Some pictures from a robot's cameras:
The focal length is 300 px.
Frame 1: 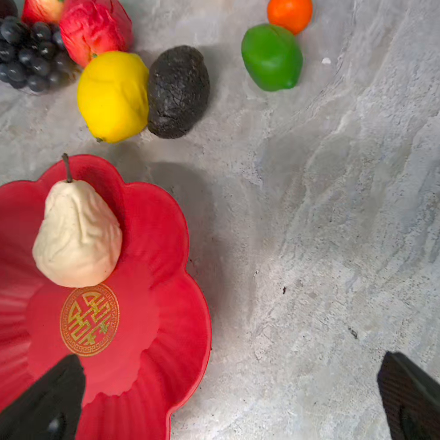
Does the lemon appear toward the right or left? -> left
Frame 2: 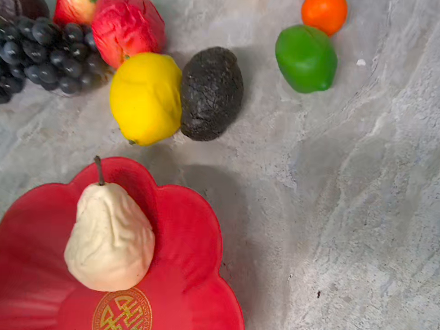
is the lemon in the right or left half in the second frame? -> left
